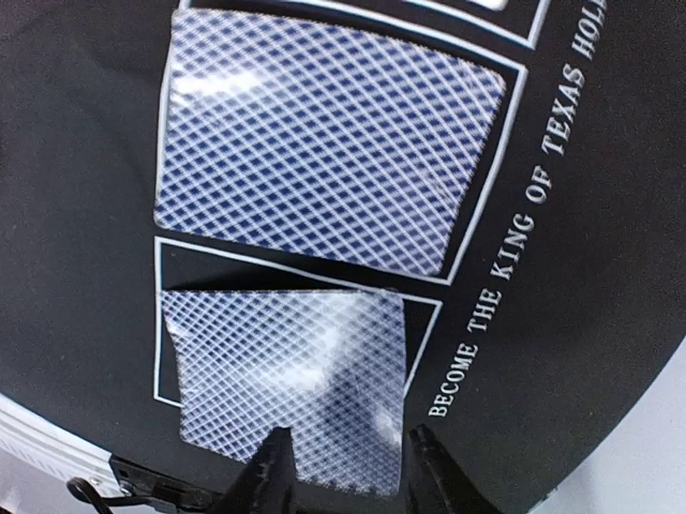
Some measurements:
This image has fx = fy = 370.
**Question:** Which object has the greater depth, pixel (198, 458) or the face-down card at (283, 375)? Format: JSON
**Answer:** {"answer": "pixel (198, 458)"}

**Question:** Tell me which of pixel (649, 378) and pixel (610, 125) sits nearer to the lens. Format: JSON
**Answer:** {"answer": "pixel (610, 125)"}

**Question:** Distance from pixel (403, 428) to the face-down card at (283, 375)? (Unit: centimeters) Format: JSON
**Answer:** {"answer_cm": 5.7}

**Question:** What depth would a depth sensor at the camera report for pixel (403, 428)? (Unit: centimeters) Format: JSON
**Answer:** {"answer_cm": 13.6}

**Question:** Can you tell if pixel (261, 252) is more than 7 centimeters away from the camera? Format: JSON
**Answer:** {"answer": true}

**Question:** distance camera pixel (66, 274)
(Unit: centimeters) Format: JSON
**Answer:** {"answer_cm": 11.0}

**Question:** How far away does pixel (104, 469) sit from the point where this was shot? (Unit: centimeters) Format: JSON
**Answer:** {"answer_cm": 18.6}

**Question:** Checking: how far is pixel (610, 125) from pixel (261, 252)? (Unit: centimeters) Format: JSON
**Answer:** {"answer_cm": 11.7}

